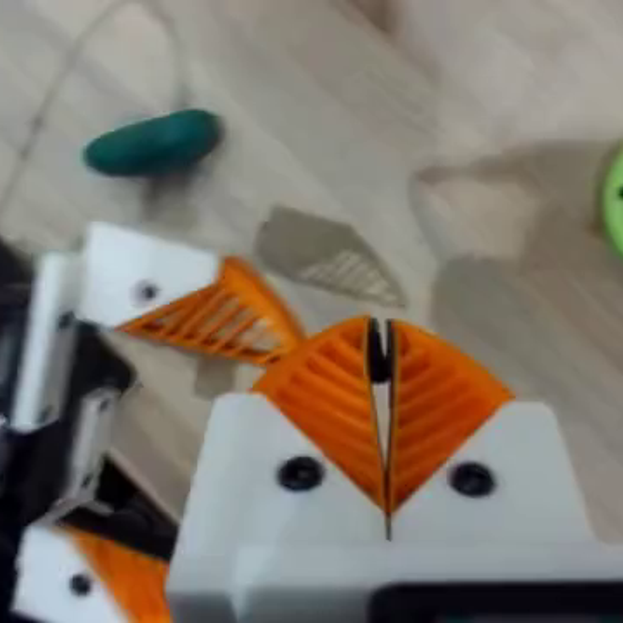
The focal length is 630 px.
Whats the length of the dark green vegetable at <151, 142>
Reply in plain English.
8.6 centimetres, roughly.
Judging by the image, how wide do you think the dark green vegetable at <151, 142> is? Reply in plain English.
That'd be about 3.3 centimetres.
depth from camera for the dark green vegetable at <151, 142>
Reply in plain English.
37.8 centimetres.
